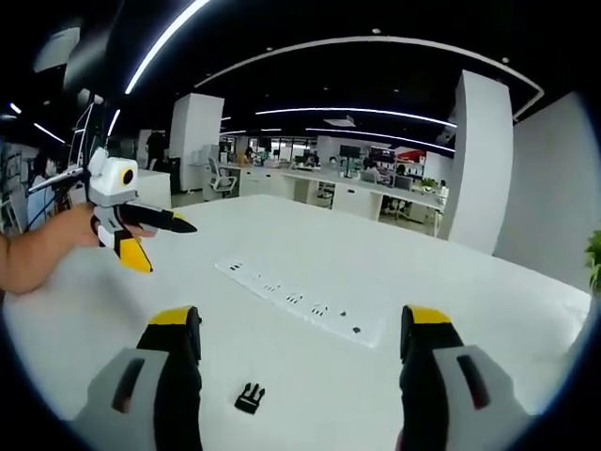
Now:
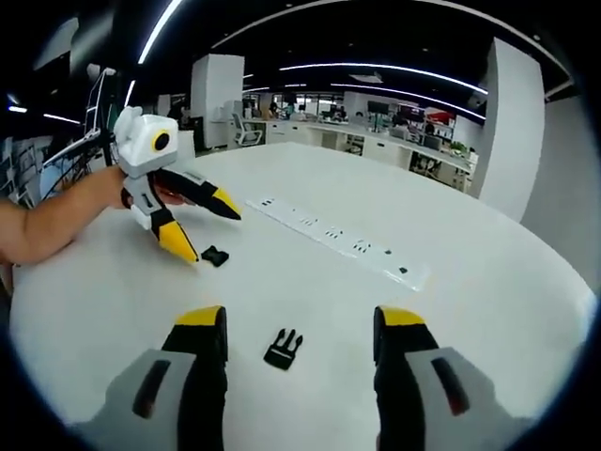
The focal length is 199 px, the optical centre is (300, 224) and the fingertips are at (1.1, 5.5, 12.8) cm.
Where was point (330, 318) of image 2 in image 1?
[289, 375]
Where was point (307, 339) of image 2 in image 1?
[269, 392]
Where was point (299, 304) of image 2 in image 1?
[262, 363]
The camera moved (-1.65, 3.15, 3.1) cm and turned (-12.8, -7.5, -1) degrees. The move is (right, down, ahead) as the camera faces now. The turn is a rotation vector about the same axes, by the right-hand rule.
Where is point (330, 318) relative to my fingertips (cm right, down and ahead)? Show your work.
Same point in image 1: (289, 375)
Lens distortion: too large to triangulate
Estimated depth ≈ 15.1 cm
Right of the camera ≈ 2.5 cm
Down from the camera ≈ 7.8 cm
Offset = (right, down, depth) - fingertips = (2.5, 7.8, 15.1) - (1.1, 5.5, 12.8) = (1.4, 2.3, 2.3) cm
Between the fingers? no
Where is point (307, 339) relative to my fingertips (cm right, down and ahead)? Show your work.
Same point in image 1: (269, 392)
Lens distortion: too large to triangulate
Estimated depth ≈ 13.3 cm
Right of the camera ≈ 0.6 cm
Down from the camera ≈ 8.8 cm
Offset = (right, down, depth) - fingertips = (0.6, 8.8, 13.3) - (1.1, 5.5, 12.8) = (-0.5, 3.3, 0.5) cm
Between the fingers? no
